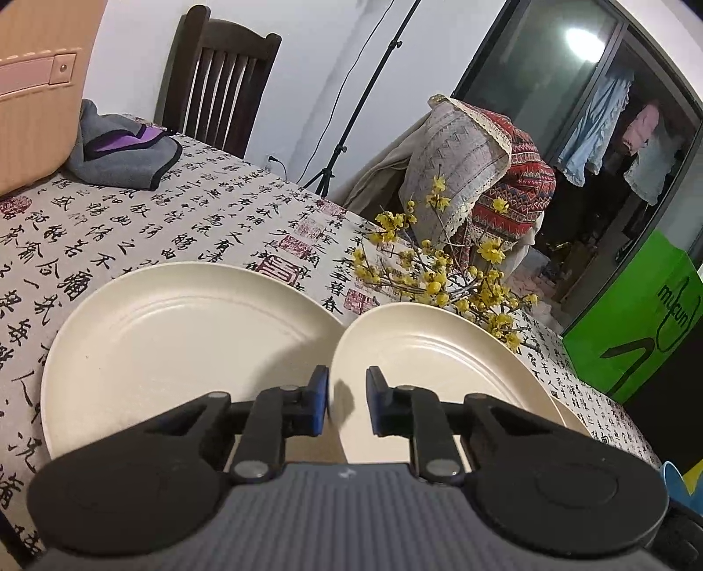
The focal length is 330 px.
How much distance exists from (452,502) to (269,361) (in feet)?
0.599

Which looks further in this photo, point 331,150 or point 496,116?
point 331,150

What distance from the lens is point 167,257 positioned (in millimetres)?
246

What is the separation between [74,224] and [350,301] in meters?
0.279

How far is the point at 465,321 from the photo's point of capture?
25.1 cm

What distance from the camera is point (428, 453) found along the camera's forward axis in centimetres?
6.7

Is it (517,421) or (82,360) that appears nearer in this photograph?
(517,421)

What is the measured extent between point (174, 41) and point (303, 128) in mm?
1151

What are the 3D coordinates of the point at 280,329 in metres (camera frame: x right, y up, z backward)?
(-0.049, -0.027, -0.234)

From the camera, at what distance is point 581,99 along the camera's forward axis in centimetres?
130.5

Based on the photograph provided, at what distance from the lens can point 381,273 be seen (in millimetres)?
380

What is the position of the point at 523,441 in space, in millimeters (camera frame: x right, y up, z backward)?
(42, -36, -65)

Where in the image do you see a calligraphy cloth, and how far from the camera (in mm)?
(131,229), 249 mm

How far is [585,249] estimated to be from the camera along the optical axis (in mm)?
3190

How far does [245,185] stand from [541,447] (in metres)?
0.438

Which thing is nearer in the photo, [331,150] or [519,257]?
[519,257]

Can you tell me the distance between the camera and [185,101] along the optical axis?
54.5cm

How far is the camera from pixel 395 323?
0.758ft
